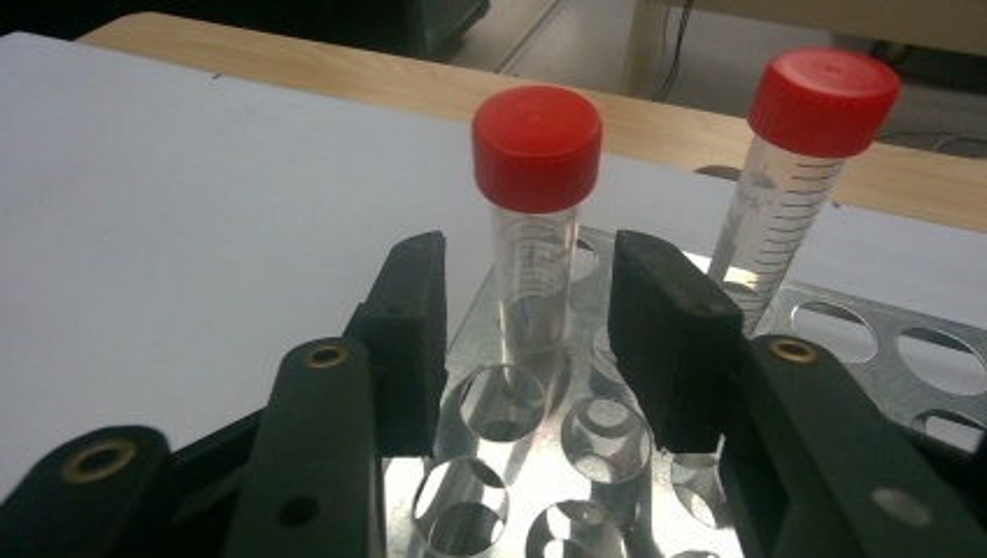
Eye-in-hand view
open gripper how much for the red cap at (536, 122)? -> 0.8 inches
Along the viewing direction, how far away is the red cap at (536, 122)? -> 3.1 inches
